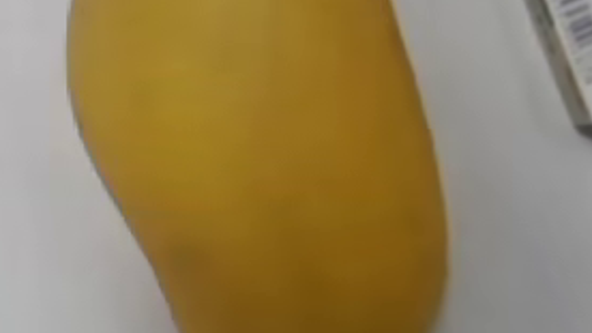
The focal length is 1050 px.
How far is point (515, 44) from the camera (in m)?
0.241
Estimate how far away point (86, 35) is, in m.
0.191
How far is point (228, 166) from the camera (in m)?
0.184
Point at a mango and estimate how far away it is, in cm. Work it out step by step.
Pixel: (243, 84)
Edges: (119, 204), (408, 63)
Apparent size = √((408 - 119)² + (204 - 63)²) = 322 px
Physical size ≈ 6.1 cm
Distance from the camera = focal length × physical size / apparent size = 1050 × 6.1 / 322 = 19.9 cm
